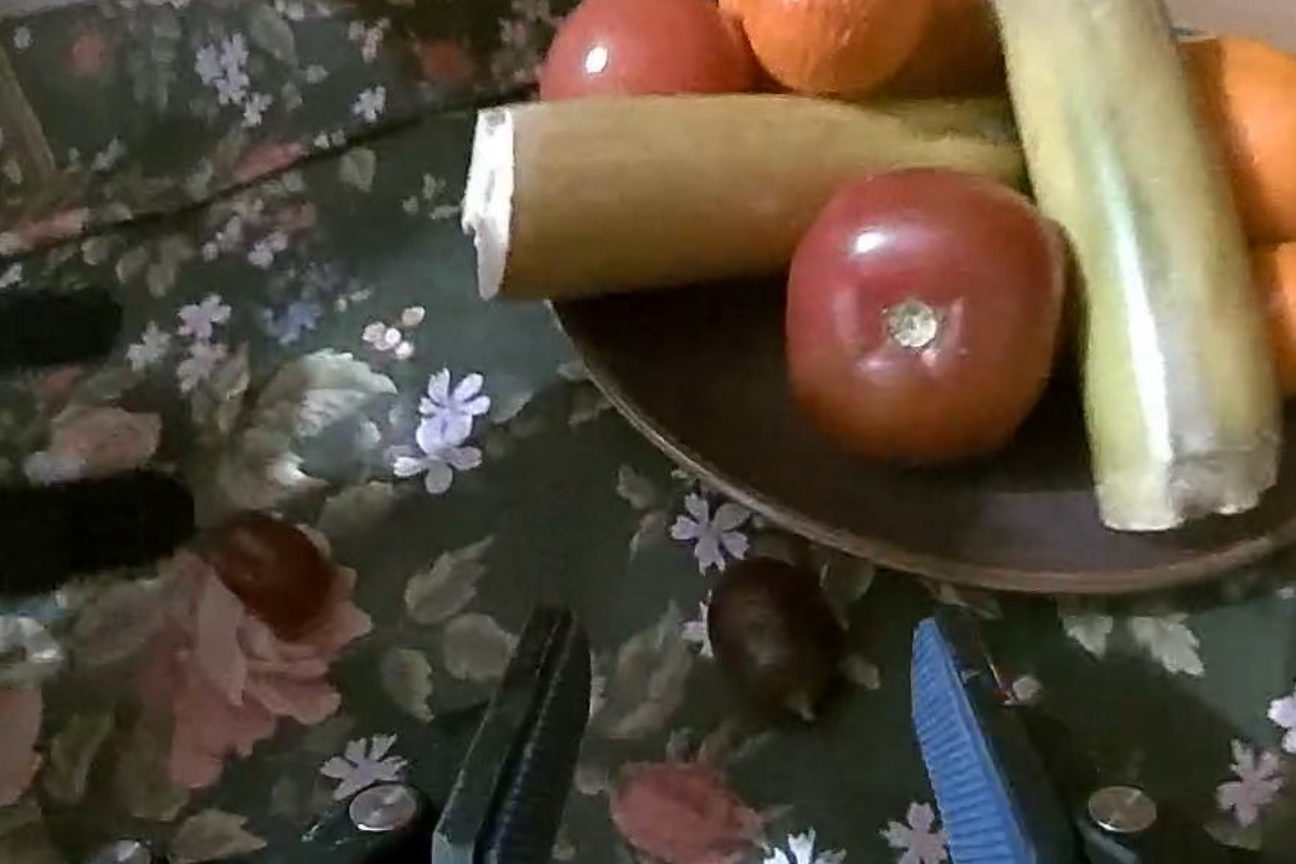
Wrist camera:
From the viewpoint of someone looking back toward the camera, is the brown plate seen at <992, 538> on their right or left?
left

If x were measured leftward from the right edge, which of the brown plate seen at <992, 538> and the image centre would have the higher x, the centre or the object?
the centre

